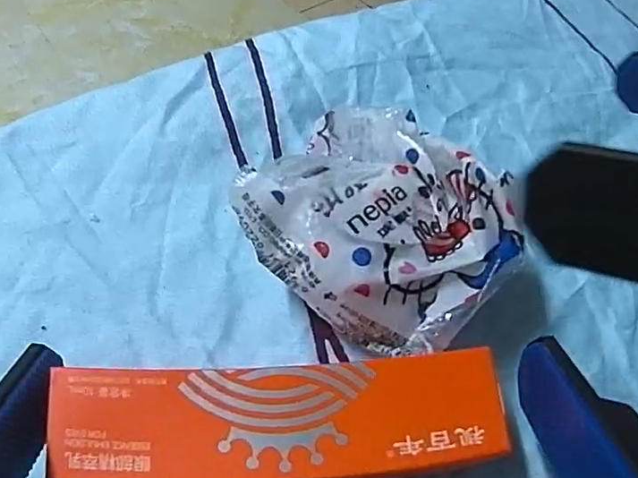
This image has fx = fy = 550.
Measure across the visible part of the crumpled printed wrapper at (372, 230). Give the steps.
Actual size ≈ 5.3 cm
Edges: (303, 303), (455, 144)
Size in pixels = √((455 - 303)² + (303 - 144)²) = 220 px
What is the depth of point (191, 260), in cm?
13.9
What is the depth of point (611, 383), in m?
0.128
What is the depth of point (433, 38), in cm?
19.3
